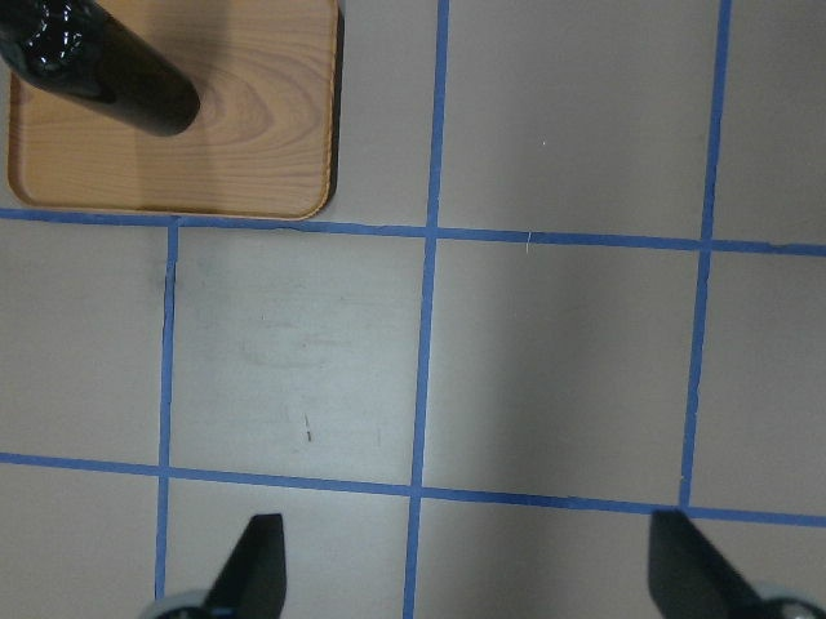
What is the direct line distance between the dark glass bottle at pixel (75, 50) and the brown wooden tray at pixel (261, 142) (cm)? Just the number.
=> 17.5
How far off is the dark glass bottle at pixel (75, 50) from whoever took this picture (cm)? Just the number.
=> 39.1
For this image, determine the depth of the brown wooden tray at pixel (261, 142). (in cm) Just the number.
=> 54.5
